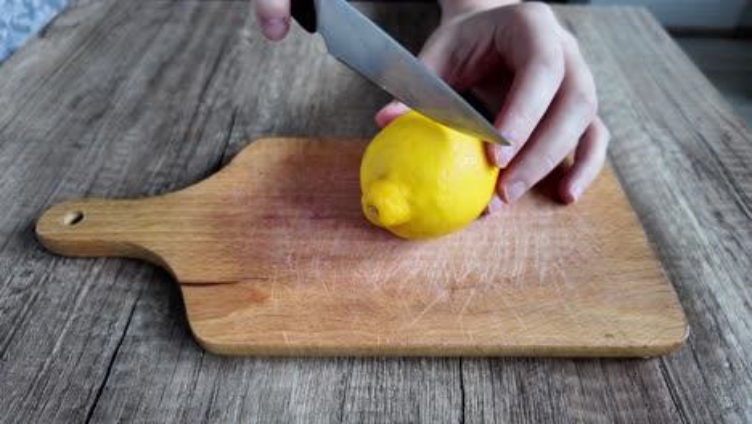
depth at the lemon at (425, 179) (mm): 418
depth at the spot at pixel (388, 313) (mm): 417
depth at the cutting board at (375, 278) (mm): 434
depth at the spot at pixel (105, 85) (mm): 586
